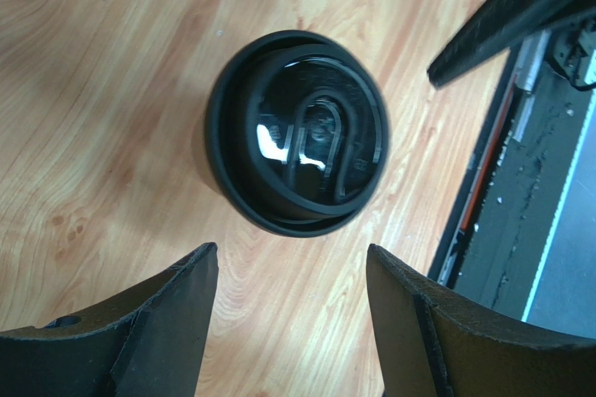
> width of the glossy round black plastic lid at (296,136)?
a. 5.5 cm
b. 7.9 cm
b. 7.9 cm
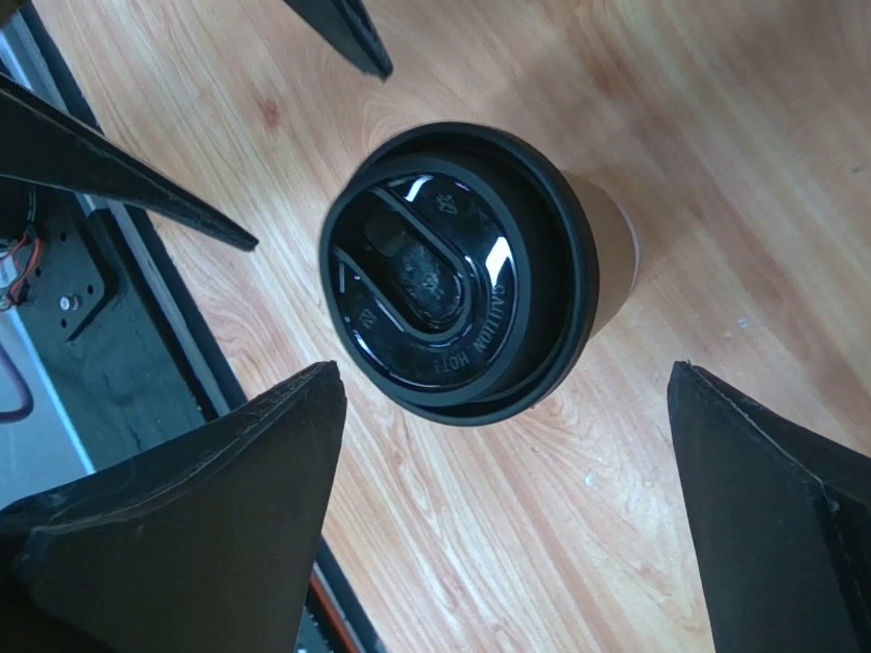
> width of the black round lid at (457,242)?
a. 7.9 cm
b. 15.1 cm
a. 7.9 cm
